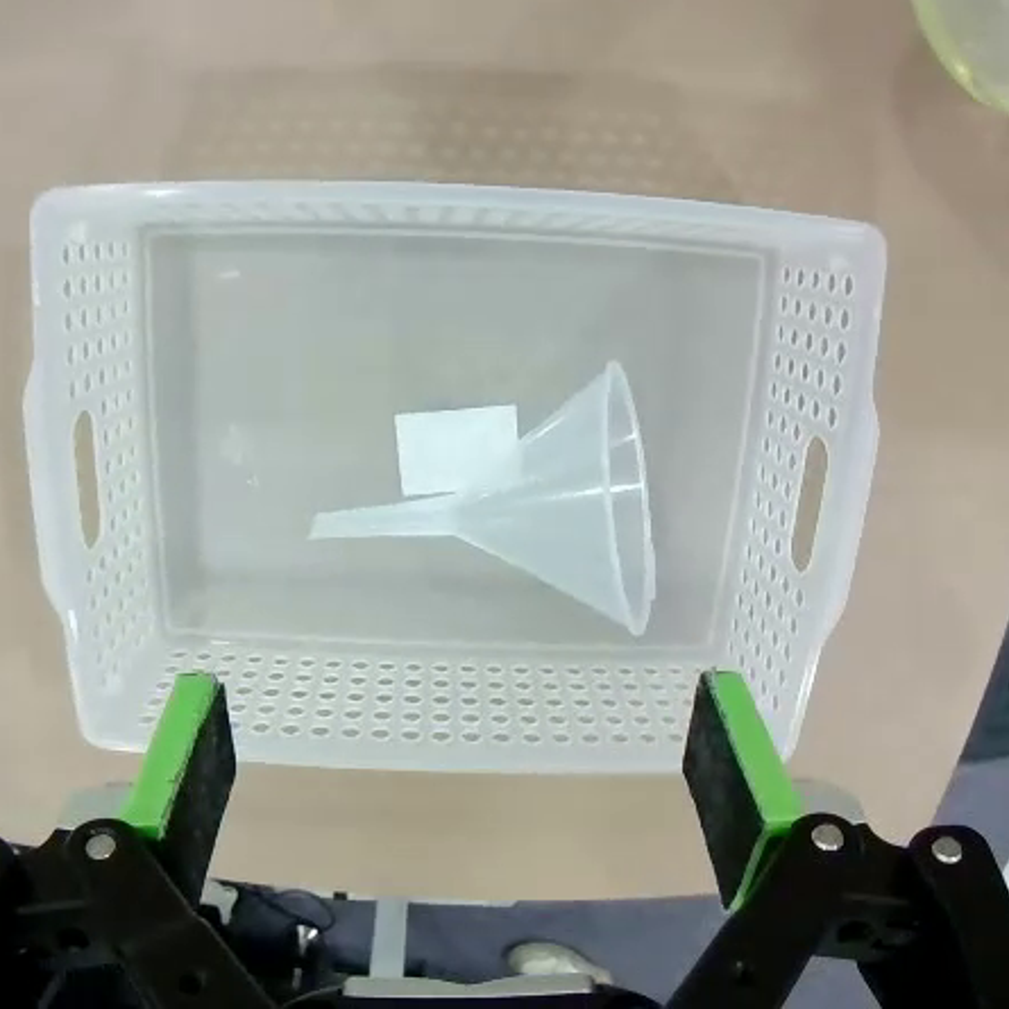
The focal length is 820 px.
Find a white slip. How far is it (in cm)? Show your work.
Position in the image: (452, 450)
Edges: (397, 456), (512, 446)
Apparent size = √((512 - 397)² + (456 - 446)²) = 115 px
Actual size ≈ 4.8 cm
Depth = focal length · actual size / apparent size = 820 · 4.8 / 115 = 34.2 cm
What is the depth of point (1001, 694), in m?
0.932
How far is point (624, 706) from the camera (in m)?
0.337
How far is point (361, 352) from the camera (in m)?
0.331
